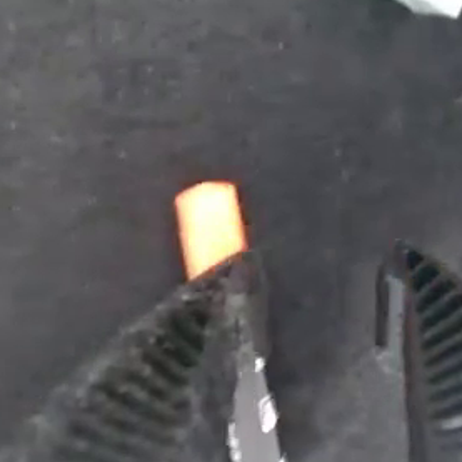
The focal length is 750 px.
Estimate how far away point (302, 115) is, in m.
0.130
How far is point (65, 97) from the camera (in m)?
0.118
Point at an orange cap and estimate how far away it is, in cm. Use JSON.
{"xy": [207, 209], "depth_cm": 12.4}
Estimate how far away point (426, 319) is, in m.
0.111
